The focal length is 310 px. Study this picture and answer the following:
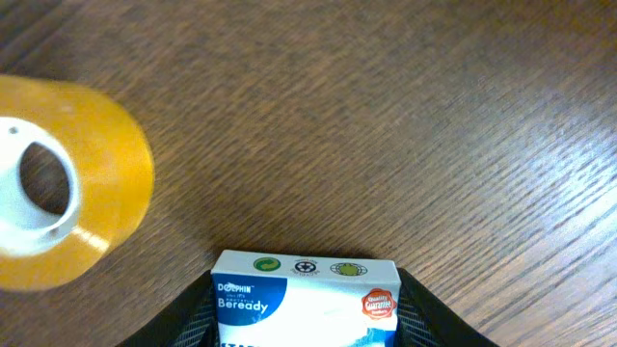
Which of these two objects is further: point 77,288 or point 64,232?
point 77,288

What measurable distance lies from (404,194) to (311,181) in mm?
28

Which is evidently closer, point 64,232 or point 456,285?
point 64,232

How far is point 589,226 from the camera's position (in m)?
0.096

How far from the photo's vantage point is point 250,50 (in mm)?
86

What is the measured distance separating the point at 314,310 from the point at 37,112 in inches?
3.27

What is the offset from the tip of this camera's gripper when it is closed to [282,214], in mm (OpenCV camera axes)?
(-7, -21, 1)

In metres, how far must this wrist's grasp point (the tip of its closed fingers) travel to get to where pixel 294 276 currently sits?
0.017

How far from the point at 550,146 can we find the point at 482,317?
59 millimetres

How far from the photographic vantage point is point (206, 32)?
0.281 ft

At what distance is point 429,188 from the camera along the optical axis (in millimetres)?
94

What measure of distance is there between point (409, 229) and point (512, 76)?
2.07 inches

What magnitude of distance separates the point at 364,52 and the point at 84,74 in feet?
0.262

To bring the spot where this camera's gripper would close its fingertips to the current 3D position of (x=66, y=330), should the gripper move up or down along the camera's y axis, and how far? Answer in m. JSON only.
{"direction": "down", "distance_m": 0.020}

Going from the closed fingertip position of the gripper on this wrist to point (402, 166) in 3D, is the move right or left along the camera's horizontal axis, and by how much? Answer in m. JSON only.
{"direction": "right", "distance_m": 0.029}

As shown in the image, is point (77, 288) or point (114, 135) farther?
point (77, 288)

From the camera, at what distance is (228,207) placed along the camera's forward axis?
9.6cm

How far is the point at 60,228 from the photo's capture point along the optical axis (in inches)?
3.23

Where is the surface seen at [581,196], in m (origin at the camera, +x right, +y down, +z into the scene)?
(0.082, 0.007, 0.094)

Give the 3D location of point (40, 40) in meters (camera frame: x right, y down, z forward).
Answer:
(-0.075, -0.038, 0.087)

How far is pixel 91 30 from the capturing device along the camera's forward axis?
0.283ft

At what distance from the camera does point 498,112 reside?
0.291 ft

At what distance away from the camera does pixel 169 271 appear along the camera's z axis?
102 millimetres

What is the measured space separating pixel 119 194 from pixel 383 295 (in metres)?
0.074

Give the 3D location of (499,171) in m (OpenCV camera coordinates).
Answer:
(0.057, -0.001, 0.092)
